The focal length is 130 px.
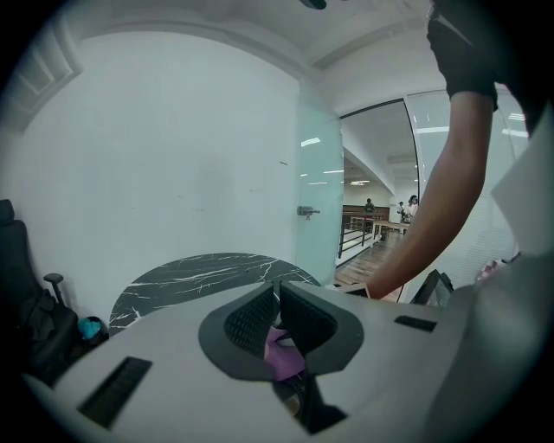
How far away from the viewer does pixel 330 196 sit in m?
1.440

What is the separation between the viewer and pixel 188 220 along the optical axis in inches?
27.08

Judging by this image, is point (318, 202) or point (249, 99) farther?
point (318, 202)

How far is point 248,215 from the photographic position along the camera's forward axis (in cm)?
90.8

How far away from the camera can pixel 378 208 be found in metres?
4.131

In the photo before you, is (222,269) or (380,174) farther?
(380,174)

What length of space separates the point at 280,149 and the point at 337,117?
3.907ft

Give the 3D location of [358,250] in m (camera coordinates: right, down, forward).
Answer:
(2.055, 0.767, 2.934)

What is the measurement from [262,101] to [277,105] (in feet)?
0.479

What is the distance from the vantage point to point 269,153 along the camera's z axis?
3.116 ft

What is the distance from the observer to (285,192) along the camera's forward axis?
107.2cm

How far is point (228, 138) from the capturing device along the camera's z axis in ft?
2.502

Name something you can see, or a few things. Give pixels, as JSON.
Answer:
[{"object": "glass wall", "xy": [320, 177]}]

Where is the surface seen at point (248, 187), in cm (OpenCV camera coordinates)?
(-19.8, -23.1, 89.1)

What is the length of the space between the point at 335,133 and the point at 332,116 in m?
0.249

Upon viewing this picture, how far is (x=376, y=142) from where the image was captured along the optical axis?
2218 mm

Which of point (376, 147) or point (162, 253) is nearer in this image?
point (162, 253)

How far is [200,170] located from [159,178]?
24.2cm
